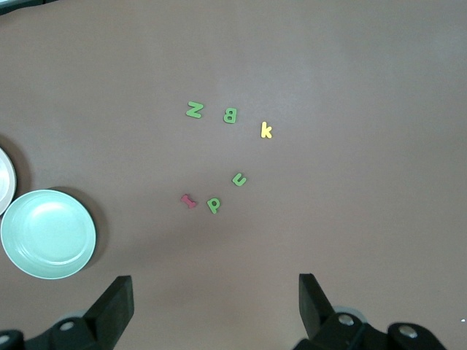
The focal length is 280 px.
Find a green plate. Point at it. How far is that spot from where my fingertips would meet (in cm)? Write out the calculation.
Where the fingertips would meet: pixel (216, 278), depth: about 16.4 cm
Green plate: pixel (47, 229), depth: about 61.9 cm
Ahead = object depth - fingertip depth = 61.9 - 16.4 = 45.5 cm
Right of the fingertips: about -40.3 cm
Down from the fingertips: about 5.8 cm
Straight-line distance = sqrt(ahead^2 + right^2 + down^2) = sqrt(45.5^2 + (-40.3)^2 + 5.8^2) = 61.1 cm
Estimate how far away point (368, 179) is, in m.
0.630
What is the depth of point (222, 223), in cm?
63.3
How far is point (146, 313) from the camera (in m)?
0.656
